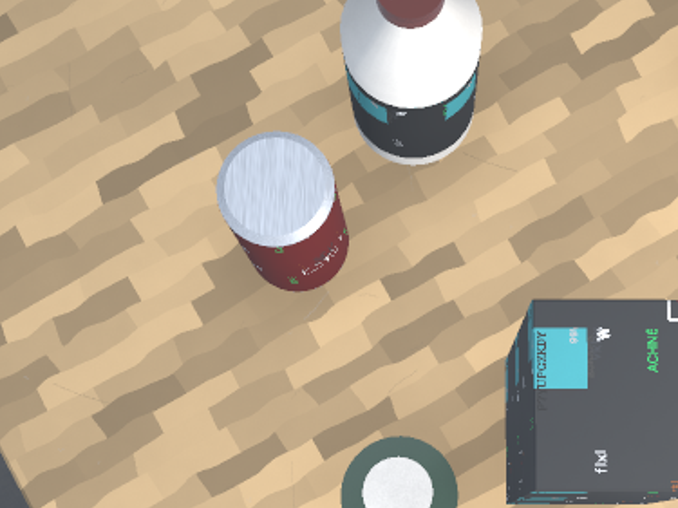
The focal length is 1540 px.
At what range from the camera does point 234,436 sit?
0.802 metres

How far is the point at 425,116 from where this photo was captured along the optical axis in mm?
731

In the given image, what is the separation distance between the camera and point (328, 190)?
68.7cm

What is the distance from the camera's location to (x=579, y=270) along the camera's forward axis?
31.81 inches

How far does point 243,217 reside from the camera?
68.6 centimetres

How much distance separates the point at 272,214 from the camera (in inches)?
26.98

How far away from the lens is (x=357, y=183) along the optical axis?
2.702 feet

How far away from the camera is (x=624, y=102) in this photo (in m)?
0.824

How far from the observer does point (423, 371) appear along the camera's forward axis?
2.634ft
